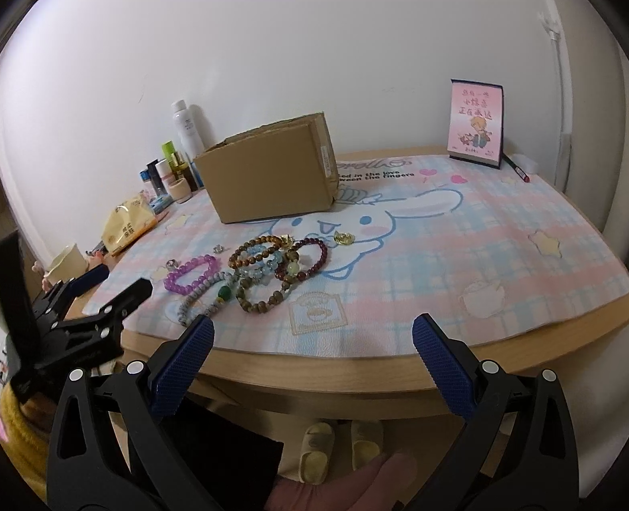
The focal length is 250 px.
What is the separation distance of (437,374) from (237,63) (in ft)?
1.985

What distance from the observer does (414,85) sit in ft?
1.381

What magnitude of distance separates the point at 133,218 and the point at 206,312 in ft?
1.143

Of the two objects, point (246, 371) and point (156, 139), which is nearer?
point (246, 371)

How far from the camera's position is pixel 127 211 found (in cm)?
39.6

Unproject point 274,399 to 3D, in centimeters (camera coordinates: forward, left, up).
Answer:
(17.5, 3.3, -11.7)

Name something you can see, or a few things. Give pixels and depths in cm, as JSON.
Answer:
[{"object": "pink card", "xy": [477, 121], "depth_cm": 31.5}]

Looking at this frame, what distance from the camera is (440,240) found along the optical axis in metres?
0.228

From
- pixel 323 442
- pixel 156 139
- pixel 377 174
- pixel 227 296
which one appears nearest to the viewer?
pixel 227 296

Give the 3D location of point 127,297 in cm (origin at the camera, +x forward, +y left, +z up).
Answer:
(13.4, 13.1, -3.0)

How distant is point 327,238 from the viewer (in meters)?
0.280

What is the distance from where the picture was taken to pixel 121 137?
21.21 inches

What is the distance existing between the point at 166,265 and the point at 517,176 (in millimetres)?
570

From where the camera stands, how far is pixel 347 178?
400mm

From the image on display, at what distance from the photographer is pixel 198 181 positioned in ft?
1.871

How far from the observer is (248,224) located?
0.348 meters

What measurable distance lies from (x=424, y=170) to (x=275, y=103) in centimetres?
34.7

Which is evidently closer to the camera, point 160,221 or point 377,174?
point 377,174
